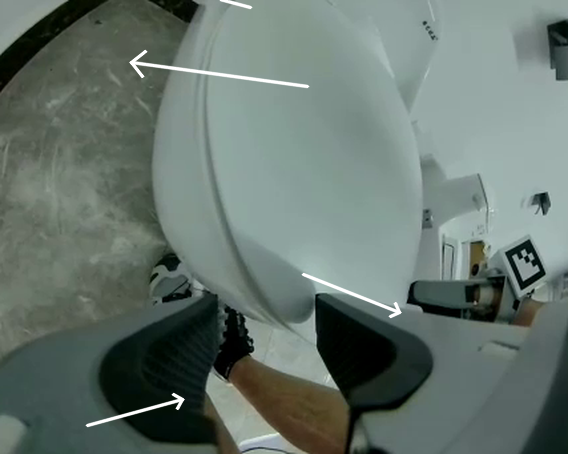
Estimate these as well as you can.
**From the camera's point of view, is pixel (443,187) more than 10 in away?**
yes

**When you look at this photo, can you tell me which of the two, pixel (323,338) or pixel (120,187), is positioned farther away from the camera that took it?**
pixel (120,187)

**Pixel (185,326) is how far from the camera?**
2.7 in

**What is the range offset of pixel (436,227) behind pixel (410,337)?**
29.4 in

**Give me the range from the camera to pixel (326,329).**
3.6 in

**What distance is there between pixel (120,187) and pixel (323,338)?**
20.3 in

